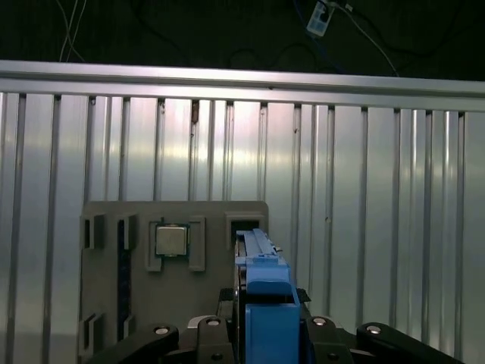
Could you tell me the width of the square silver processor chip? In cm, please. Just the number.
3.2
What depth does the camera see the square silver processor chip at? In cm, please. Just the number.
32.3
